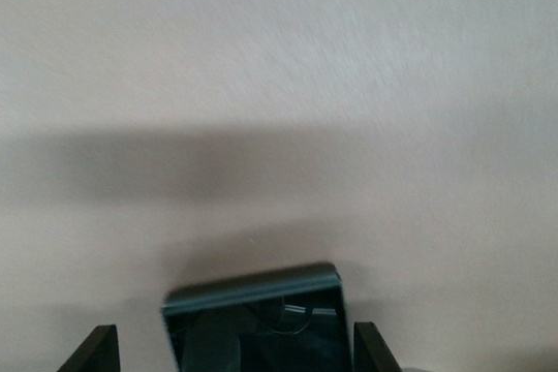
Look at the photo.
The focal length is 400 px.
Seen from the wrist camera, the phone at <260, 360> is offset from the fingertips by 0.010 meters to the right.
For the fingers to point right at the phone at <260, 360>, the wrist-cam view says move down.
